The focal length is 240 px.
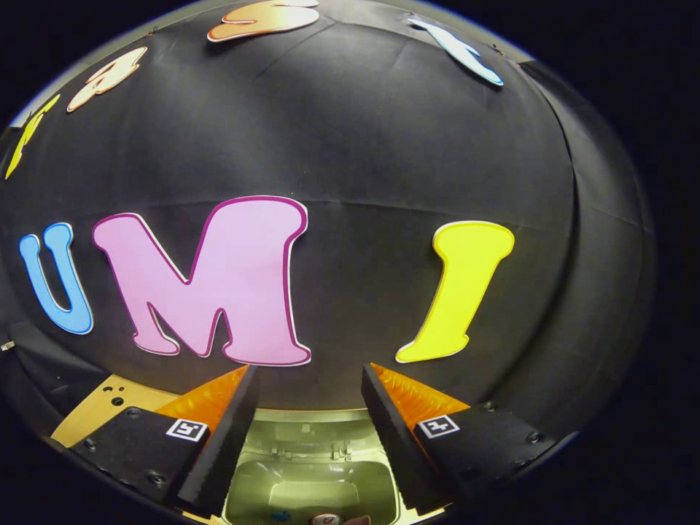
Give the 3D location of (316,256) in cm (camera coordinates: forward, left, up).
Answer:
(28.1, 4.1, 0.9)

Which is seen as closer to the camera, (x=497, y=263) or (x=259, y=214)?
(x=259, y=214)

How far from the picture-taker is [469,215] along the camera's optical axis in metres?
0.294

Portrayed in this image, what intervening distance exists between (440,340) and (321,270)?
0.262 meters

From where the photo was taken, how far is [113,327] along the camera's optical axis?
26.0cm

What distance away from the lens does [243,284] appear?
27.7 cm

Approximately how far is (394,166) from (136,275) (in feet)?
1.314

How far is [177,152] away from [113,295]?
0.300m

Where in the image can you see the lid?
(307, 429)

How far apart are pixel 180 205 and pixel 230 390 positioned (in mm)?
254

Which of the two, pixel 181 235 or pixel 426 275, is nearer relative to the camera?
pixel 181 235

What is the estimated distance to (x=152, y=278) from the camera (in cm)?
24.6

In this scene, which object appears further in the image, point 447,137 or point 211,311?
point 211,311

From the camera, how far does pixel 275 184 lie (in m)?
0.243

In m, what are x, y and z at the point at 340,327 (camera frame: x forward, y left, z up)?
(0.329, 0.011, -0.106)

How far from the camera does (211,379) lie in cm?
35.5

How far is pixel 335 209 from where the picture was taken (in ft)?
0.867

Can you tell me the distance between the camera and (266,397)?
0.393 meters
